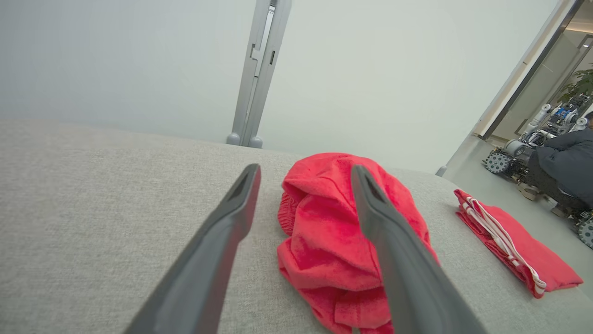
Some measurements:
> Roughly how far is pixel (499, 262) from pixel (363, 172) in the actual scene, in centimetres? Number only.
40.5
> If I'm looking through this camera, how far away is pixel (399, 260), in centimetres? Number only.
6.1
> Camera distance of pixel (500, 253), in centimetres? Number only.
34.2
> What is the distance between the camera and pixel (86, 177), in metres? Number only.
0.229
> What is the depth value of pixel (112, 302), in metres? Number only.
0.149
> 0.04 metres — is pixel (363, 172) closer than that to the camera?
No.
